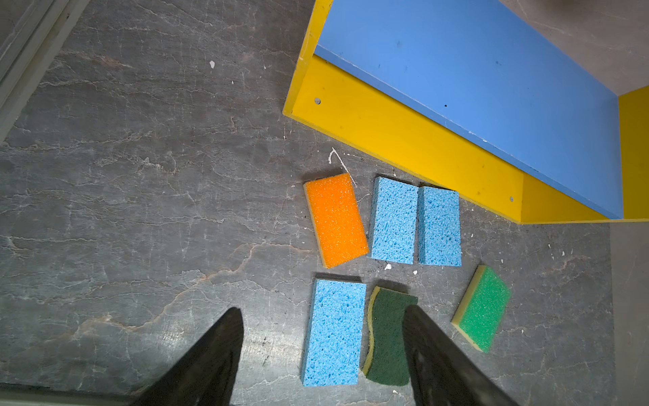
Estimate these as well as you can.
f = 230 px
**Is the gripper currently to the right of the orange-topped sponge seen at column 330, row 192, so that it must move left? (yes/no)**
no

**In the left-right direction, how far is the green scourer seen at column 478, row 315 from the fingers? I need it in mm.**
right by 259 millimeters

**What's the approach distance from the fingertips to the orange-topped sponge? I need it in mm.**
227 millimeters

